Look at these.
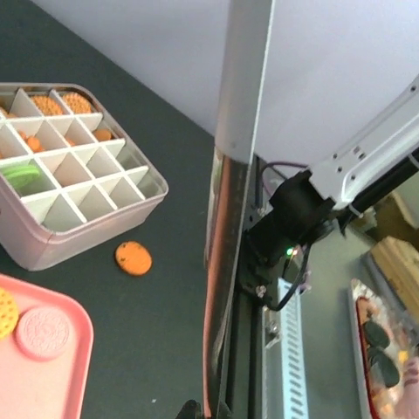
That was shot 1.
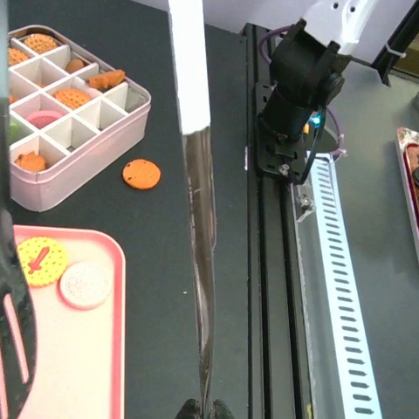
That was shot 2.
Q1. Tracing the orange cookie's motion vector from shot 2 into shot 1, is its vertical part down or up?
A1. down

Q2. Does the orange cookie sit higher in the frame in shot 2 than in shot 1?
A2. yes

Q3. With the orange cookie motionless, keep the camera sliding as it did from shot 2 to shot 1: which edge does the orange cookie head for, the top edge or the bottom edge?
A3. the bottom edge

